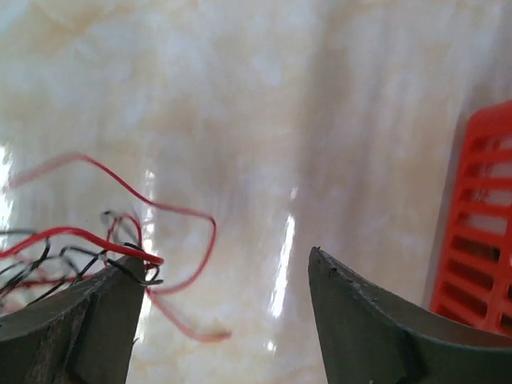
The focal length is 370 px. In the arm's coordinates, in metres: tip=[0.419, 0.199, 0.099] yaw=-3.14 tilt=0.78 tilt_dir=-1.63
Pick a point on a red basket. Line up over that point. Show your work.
Red basket: pixel (484, 291)
Where the gripper would land: (221, 228)
Offset right in the picture ≈ 0.133 m
Offset up in the picture ≈ -0.024 m
Picture right, in the arm's axes = (cos(yaw), sin(yaw)) = (cos(-3.14), sin(-3.14)) = (-1.000, -0.002)
Picture up, in the arm's axes = (-sin(yaw), cos(yaw)) = (0.002, -1.000)
Move = offset right × picture right + offset up × picture up = 0.133 × (-1.000, -0.002) + (-0.024) × (0.002, -1.000) = (-0.133, 0.024) m
Target = tip + move = (0.419, 0.199) + (-0.133, 0.024) = (0.286, 0.223) m
Length of the move = √((-0.133)² + 0.024²) = 0.135 m
Lined up before moving (within 0.02 m)? 0.135 ≥ 0.02, so no
